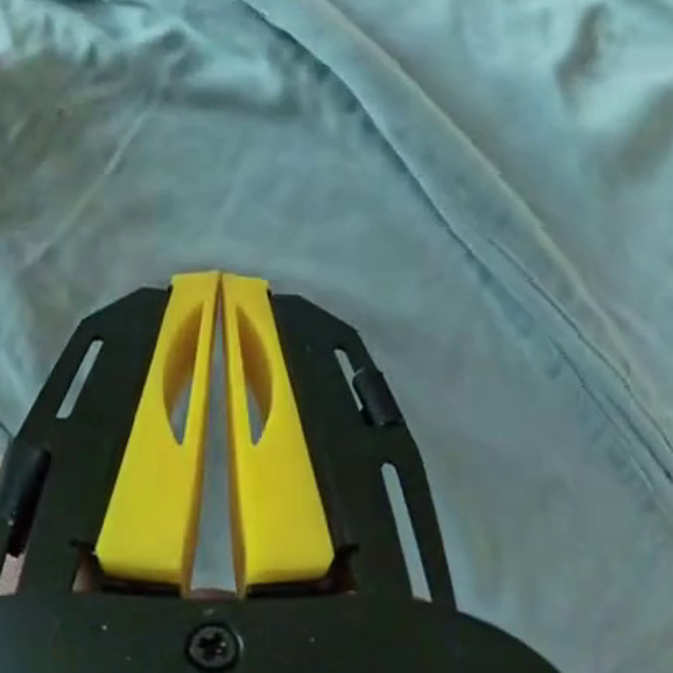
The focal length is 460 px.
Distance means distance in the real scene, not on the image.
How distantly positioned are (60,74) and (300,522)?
0.832ft

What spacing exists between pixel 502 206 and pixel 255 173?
112 millimetres

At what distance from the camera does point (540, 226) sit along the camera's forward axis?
198 millimetres

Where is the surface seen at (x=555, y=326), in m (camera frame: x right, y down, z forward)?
(0.101, -0.003, 0.203)

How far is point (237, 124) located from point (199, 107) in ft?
0.072

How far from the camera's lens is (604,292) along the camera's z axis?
20.5 centimetres

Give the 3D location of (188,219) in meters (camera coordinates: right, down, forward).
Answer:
(-0.066, -0.053, 0.195)

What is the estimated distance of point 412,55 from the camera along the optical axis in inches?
8.00

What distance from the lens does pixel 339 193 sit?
0.200 meters

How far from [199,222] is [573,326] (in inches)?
6.94

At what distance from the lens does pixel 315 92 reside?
0.644 feet

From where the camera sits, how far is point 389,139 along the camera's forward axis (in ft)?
0.639

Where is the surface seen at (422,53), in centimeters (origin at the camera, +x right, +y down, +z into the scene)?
(4.9, -13.7, 20.4)

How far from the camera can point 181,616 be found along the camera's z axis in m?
0.048

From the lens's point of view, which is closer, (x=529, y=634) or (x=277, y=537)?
(x=277, y=537)

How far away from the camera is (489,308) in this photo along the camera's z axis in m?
0.208

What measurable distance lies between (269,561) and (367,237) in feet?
0.527

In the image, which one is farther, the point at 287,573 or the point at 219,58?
the point at 219,58

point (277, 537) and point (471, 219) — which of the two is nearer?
point (277, 537)

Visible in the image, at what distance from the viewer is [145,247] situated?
0.193 meters
